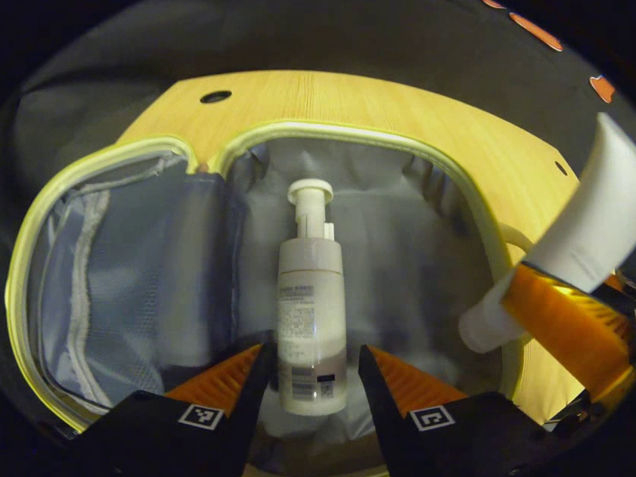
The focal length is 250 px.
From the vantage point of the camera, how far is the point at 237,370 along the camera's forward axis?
0.105 metres

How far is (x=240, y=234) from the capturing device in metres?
0.208

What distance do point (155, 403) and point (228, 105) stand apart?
17.48 inches

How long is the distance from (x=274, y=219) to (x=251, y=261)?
5.0 cm

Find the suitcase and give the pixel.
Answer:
[20, 280]

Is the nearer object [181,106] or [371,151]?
[371,151]

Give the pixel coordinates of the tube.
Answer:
[597,212]

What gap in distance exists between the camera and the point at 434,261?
0.705ft

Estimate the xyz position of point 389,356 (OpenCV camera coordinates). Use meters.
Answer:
(0.042, 0.078, 0.122)

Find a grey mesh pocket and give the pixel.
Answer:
[127, 280]

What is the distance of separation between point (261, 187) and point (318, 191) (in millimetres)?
66

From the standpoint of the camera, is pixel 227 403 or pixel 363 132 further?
pixel 363 132

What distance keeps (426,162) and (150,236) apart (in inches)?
10.92

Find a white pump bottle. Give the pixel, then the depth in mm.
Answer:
[311, 295], 146 mm

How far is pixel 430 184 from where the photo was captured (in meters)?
0.234

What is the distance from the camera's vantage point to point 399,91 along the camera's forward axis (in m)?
0.411

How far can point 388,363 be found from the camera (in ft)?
0.376

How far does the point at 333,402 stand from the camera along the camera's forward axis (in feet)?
0.390

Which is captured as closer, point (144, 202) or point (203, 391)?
point (203, 391)

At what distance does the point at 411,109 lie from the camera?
0.387 m

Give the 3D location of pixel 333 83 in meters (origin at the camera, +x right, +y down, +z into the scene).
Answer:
(0.032, -0.358, 0.395)
